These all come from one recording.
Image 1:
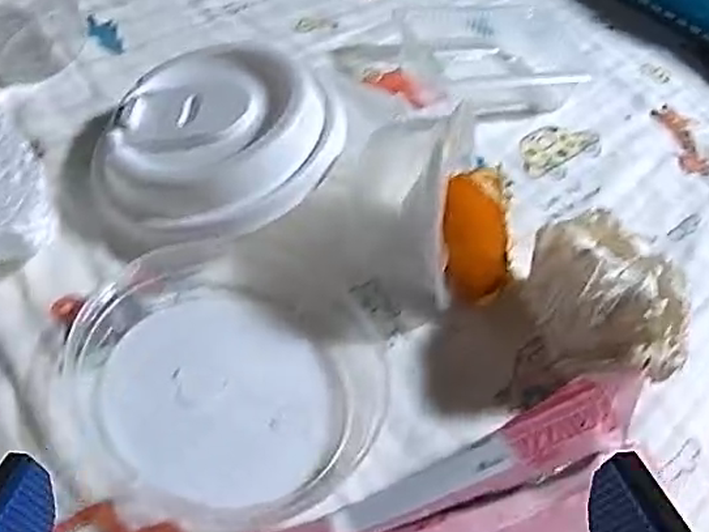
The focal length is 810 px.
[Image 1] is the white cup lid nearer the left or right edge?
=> Left
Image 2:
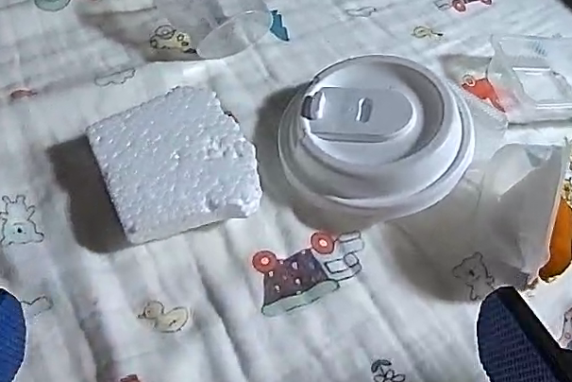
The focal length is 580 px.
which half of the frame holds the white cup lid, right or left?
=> Right
